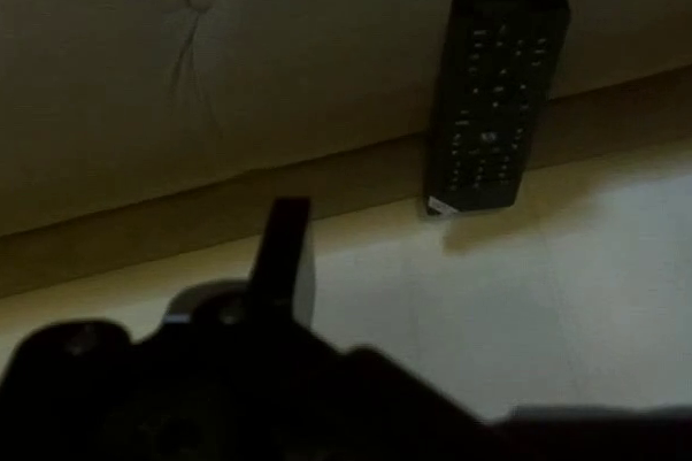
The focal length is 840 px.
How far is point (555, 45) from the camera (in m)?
0.391
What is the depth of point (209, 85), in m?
0.461
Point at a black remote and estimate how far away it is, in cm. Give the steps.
Pixel: (497, 102)
Opposite edges: (434, 88), (542, 110)
Span in the image = √((542 - 434)² + (110 - 88)²) = 110 px
True span ≈ 5.5 cm
Depth = focal length × true span / span in the image = 840 × 5.5 / 110 = 42.0 cm
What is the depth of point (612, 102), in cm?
50.6
